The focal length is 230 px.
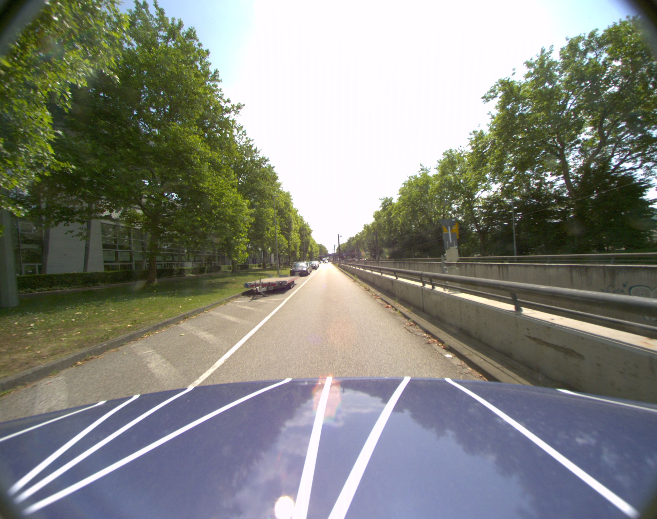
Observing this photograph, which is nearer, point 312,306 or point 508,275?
point 312,306

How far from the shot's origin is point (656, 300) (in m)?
7.18

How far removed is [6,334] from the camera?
19.0 feet

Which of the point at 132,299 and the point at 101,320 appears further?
the point at 132,299

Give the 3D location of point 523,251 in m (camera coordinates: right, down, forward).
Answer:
(21.50, -1.14, 25.66)

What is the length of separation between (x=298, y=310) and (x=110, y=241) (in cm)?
5008

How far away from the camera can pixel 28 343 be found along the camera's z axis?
5045 mm

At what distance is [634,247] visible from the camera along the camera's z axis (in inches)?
641

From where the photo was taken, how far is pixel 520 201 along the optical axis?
2583 centimetres

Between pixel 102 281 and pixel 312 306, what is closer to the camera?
pixel 312 306

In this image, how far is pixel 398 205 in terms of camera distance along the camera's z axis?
122ft

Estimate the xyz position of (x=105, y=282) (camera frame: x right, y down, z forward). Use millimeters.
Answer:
(-19245, 1732, 19806)

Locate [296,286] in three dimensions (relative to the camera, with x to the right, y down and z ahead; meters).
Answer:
(-2.19, 1.61, 15.27)

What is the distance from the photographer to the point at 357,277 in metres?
18.0

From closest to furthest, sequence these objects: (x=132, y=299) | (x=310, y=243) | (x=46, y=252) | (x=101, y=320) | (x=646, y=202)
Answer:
(x=101, y=320) < (x=132, y=299) < (x=646, y=202) < (x=46, y=252) < (x=310, y=243)

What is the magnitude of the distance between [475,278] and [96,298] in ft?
73.3

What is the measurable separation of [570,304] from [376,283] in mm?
8080

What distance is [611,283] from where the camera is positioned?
27.3 feet

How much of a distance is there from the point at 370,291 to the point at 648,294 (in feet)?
29.3

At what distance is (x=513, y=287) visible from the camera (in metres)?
12.8

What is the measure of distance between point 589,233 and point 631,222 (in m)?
2.26

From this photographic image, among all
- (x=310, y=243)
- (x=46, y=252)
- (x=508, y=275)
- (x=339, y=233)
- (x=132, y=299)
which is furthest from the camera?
(x=310, y=243)

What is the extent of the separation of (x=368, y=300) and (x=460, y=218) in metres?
36.9
